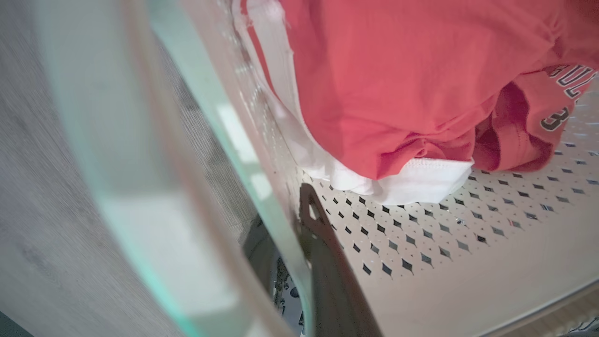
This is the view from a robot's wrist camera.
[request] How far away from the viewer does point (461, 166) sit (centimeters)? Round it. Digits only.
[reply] 16
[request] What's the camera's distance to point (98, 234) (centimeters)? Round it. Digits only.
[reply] 44
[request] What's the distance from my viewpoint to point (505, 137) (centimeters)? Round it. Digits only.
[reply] 16
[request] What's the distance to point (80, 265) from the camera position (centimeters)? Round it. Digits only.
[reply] 45
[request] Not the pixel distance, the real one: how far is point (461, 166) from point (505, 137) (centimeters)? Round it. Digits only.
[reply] 4
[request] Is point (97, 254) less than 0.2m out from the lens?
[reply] Nope.
